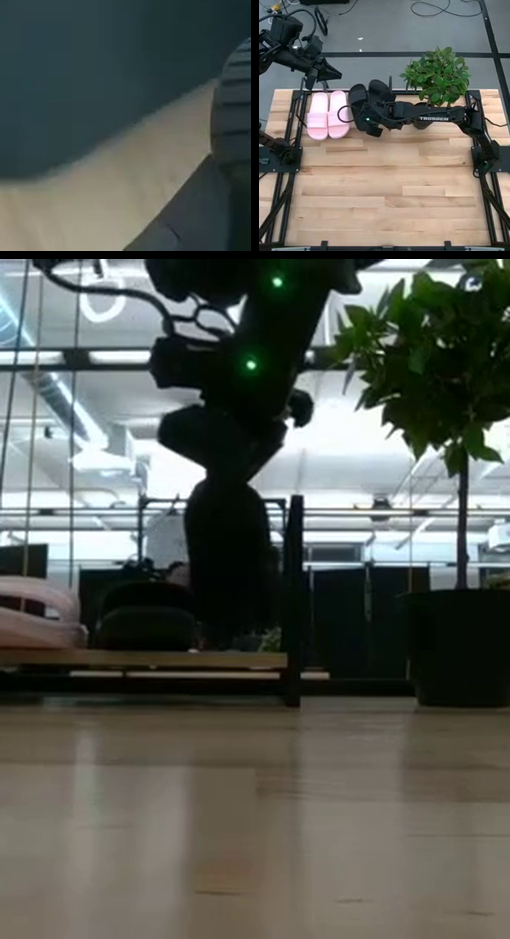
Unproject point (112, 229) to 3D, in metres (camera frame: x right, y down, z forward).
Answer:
(-0.005, 0.045, 0.233)

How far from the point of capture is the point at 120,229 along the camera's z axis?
23.4 cm

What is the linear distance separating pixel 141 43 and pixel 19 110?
0.06 metres

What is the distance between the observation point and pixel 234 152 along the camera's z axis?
98 millimetres

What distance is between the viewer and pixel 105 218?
0.23 m

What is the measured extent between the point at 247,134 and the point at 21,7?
129 mm

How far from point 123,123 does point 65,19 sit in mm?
47

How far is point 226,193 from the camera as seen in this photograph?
86 millimetres

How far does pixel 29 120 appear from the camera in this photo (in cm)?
19.5

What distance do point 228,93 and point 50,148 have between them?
10.5cm

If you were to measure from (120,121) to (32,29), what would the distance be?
4.9cm

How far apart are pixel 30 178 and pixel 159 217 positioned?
0.396 ft

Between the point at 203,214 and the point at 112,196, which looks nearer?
the point at 203,214

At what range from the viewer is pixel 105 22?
0.701 feet

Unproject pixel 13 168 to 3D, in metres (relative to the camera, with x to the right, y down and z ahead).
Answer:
(-0.038, 0.015, 0.190)

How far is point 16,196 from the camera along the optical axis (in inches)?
8.67

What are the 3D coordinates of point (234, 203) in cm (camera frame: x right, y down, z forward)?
(2.0, 1.4, 9.3)

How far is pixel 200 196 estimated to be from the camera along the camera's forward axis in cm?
8.4

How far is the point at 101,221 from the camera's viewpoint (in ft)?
0.76
